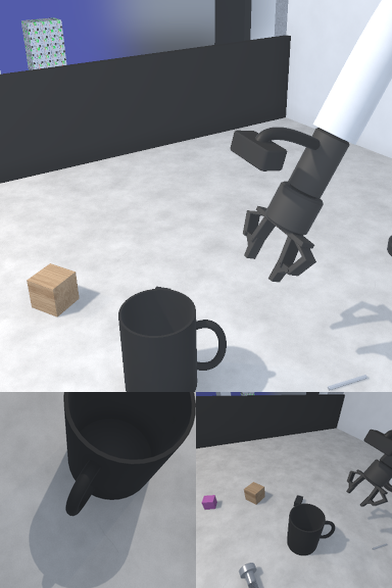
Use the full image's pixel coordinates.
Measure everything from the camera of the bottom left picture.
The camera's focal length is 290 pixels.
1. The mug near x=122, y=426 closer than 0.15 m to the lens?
nope
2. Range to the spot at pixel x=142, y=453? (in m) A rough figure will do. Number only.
0.31
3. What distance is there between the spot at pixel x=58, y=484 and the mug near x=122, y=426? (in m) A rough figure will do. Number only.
0.09
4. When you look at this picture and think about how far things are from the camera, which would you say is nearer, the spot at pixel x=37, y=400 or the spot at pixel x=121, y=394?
spot at pixel x=121, y=394
